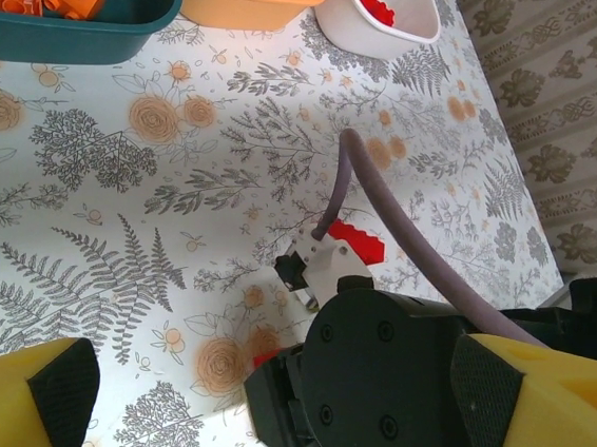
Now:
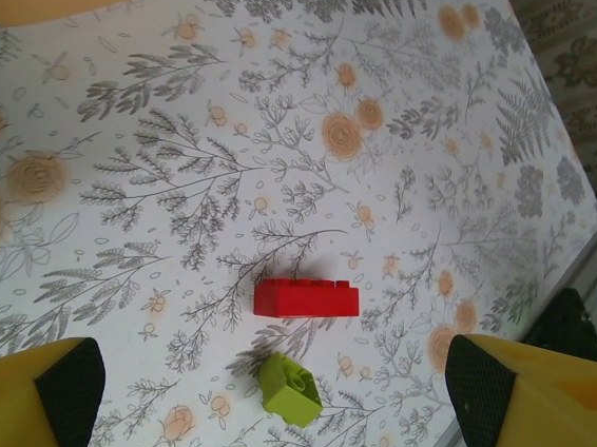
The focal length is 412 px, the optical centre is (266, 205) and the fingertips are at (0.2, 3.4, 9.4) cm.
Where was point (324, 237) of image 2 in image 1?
[360, 214]
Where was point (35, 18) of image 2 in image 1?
[214, 24]
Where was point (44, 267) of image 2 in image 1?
[194, 164]
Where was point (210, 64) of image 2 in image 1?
[303, 83]
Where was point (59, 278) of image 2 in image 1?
[201, 174]
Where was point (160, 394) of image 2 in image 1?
[246, 273]
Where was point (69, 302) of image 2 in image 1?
[203, 191]
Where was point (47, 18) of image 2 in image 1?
[223, 27]
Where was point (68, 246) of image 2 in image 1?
[209, 157]
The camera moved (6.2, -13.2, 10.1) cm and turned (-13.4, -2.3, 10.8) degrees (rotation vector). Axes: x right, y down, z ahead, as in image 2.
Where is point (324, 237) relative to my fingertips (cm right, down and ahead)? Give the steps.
In image 1: (360, 214)
Lens distortion: small
With the camera's turn undone = (360, 214) rotated by (13.4, 2.3, -10.8) degrees = (371, 96)
Disparity in y = 96 - 237 = -141 px
Pixels from centre = 96 - 205 = -109 px
Depth = (focal length * move down - pixels from centre * move ahead) / disparity = (412 * (-13.2) - (-109) * 10.1) / (-141) = (-5438.4 - (-1100.9)) / (-141) = -4337.5 / (-141) = 30.8 cm
Right of the camera = (x - centre x) * depth / focal length = (324 - 266) * 30.8 / 412 = 4.3 cm
Down from the camera = (y - centre y) * depth / focal length = (237 - 205) * 30.8 / 412 = 2.4 cm
From the fingertips = (right, down, depth) - fingertips = (4.3, 2.4, 30.8) - (0.2, 3.4, 9.4) = (4.1, -1.0, 21.4) cm
Between the fingers? no
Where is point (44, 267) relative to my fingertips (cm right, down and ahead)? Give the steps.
In image 1: (194, 164)
Lens distortion: small
With the camera's turn undone = (194, 164) rotated by (13.4, 2.3, -10.8) degrees = (192, 77)
Disparity in y = 77 - 267 = -190 px
Pixels from centre = 77 - 205 = -128 px
Depth = (focal length * move down - pixels from centre * move ahead) / disparity = (412 * (-13.2) - (-128) * 10.1) / (-190) = (-5438.4 - (-1292.8)) / (-190) = -4145.6 / (-190) = 21.8 cm
Right of the camera = (x - centre x) * depth / focal length = (44 - 266) * 21.8 / 412 = -11.7 cm
Down from the camera = (y - centre y) * depth / focal length = (267 - 205) * 21.8 / 412 = 3.3 cm
From the fingertips = (right, down, depth) - fingertips = (-11.7, 3.3, 21.8) - (0.2, 3.4, 9.4) = (-11.9, -0.1, 12.4) cm
Between the fingers? no
